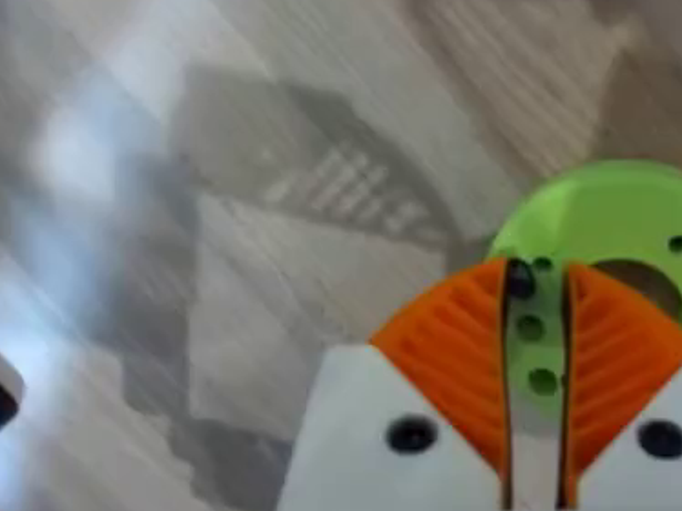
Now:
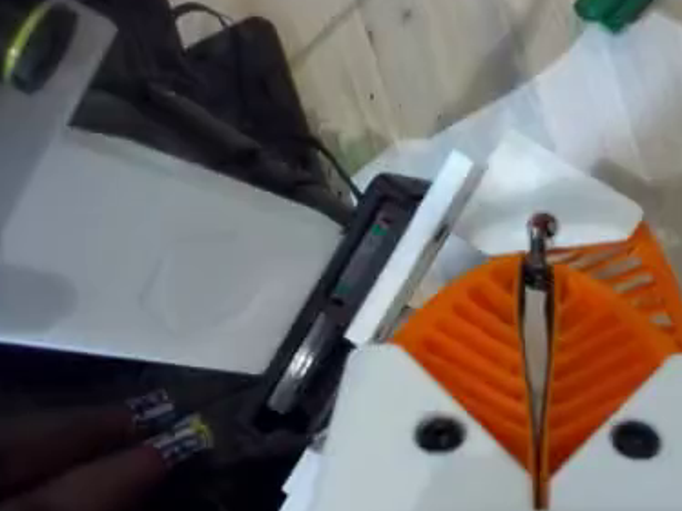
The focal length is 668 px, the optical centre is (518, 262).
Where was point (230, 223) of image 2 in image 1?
out of view
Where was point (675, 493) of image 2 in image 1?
on the gripper
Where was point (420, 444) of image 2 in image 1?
on the gripper
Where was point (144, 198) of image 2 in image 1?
out of view
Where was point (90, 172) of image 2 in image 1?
out of view
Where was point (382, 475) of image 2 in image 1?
on the gripper
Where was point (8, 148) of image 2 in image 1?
out of view
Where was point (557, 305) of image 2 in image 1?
on the gripper
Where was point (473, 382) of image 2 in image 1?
on the gripper
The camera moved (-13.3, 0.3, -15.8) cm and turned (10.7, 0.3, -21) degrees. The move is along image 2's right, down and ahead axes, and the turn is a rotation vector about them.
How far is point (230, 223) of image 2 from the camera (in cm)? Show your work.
In image 1: out of view, so can't triangulate
Depth ≈ 19.8 cm
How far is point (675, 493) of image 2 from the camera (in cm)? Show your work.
In image 1: it moves with the camera, so can't triangulate
Depth ≈ 10.3 cm
